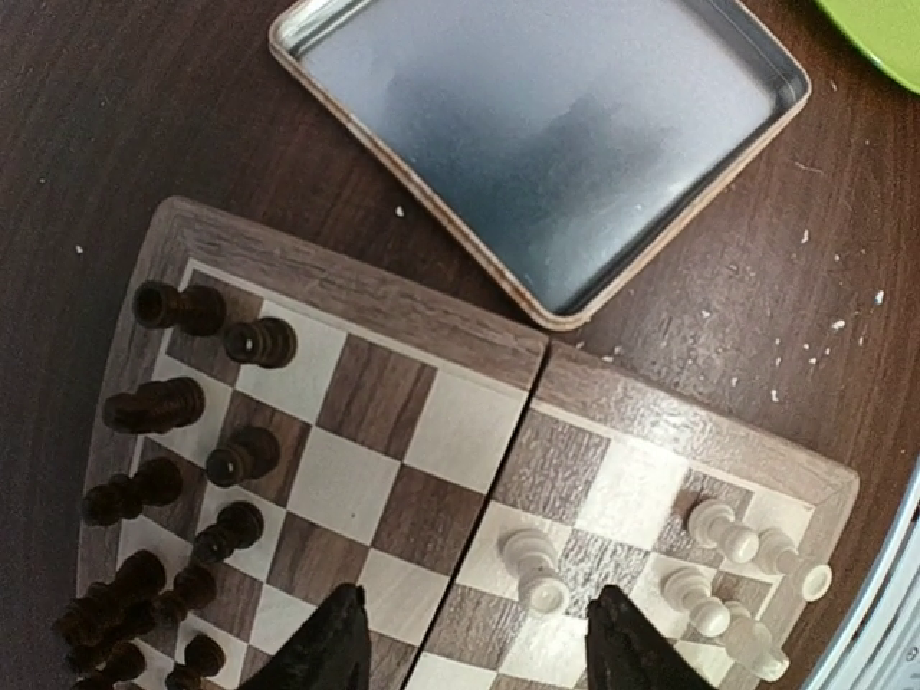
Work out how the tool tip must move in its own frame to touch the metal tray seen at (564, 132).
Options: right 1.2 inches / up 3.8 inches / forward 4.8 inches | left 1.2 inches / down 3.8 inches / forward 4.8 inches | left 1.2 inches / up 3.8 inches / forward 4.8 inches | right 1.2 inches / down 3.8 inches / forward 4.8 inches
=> right 1.2 inches / up 3.8 inches / forward 4.8 inches
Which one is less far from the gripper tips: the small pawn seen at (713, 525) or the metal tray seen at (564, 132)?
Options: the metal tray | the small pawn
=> the small pawn
